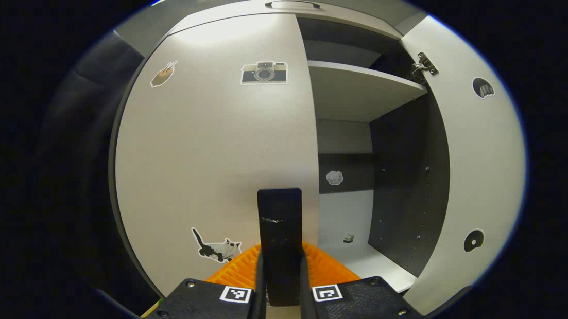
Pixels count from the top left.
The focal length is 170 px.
### What's the range from the camera to the surface at (161, 252), in metres?
0.123 m or so.

### What's the camera-distance offset of the surface at (364, 105) beyond the surface at (254, 136), in metres?
Around 0.181 m, I think.

### So is the surface at (203, 215) further from the camera than 0.073 m, would you say? Reply YES or NO.
YES.

### which is deeper the surface at (191, 255) or the surface at (372, 259)
The surface at (372, 259).

### From the camera, how far is the surface at (305, 206), in metres?
Roughly 0.135 m.

### Checking: how far is the surface at (203, 215) from the surface at (191, 255), in metres?
Somewhere around 0.062 m.

